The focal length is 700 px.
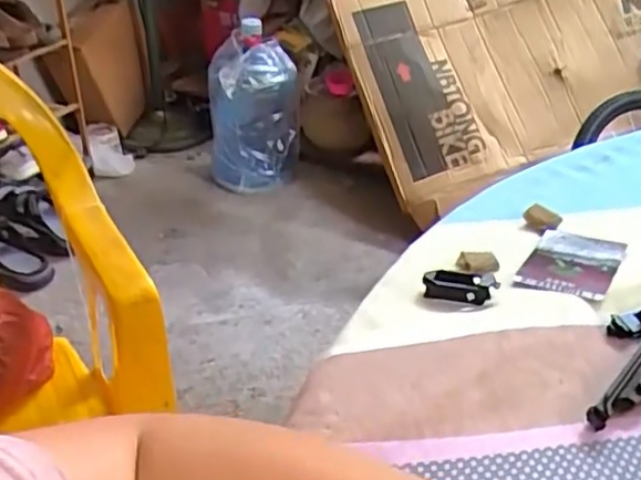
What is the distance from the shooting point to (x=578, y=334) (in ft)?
1.398

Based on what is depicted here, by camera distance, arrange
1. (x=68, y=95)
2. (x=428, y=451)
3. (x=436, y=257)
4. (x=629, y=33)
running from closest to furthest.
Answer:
(x=428, y=451)
(x=436, y=257)
(x=629, y=33)
(x=68, y=95)

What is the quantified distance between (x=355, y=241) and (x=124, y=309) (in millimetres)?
1385

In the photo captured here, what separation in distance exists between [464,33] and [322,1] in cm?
62.7

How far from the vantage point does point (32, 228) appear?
2.041 m

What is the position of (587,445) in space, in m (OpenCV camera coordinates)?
(0.140, 0.108, 0.360)

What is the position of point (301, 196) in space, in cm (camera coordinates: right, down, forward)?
(-6.1, -14.4, 232.3)

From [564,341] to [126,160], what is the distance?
7.852 ft

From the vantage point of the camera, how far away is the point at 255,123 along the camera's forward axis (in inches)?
92.51

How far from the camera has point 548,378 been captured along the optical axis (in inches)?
15.48

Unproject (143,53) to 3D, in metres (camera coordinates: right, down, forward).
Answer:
(-0.690, -0.730, 2.809)

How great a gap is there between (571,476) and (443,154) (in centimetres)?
181.5

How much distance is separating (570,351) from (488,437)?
90 millimetres

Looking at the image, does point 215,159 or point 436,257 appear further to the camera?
point 215,159

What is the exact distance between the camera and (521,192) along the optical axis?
578 mm

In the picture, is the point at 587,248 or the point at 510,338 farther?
the point at 587,248

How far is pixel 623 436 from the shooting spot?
36.4cm

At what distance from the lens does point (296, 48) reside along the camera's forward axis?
2.693m

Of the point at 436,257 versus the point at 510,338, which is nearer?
the point at 510,338

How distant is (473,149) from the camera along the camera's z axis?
2113 millimetres

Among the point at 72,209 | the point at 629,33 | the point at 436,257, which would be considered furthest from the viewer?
the point at 629,33

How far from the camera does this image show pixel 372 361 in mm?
414

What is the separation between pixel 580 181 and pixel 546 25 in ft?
6.207
